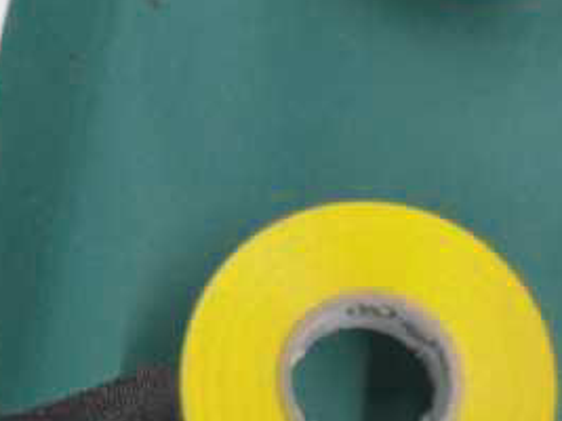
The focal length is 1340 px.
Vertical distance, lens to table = 10.5 inches.
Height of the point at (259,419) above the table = 0.7 inches.
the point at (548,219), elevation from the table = 0.0 inches.
